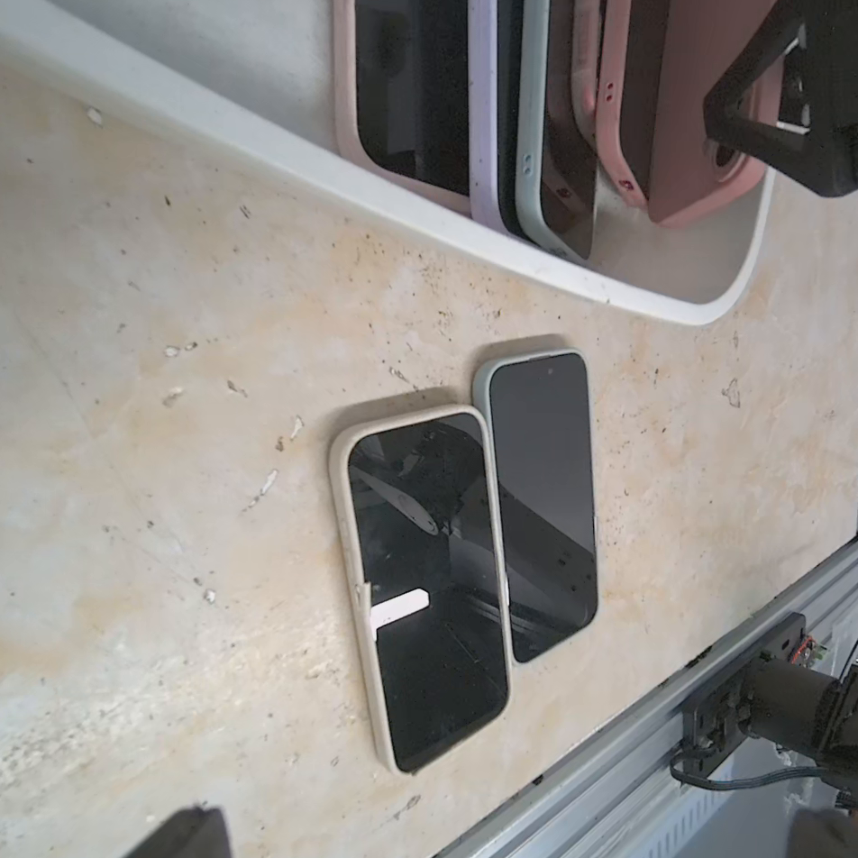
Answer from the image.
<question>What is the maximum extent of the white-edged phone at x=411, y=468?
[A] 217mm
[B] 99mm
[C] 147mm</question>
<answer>C</answer>
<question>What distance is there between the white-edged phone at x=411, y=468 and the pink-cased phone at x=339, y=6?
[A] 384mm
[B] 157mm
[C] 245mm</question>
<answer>B</answer>
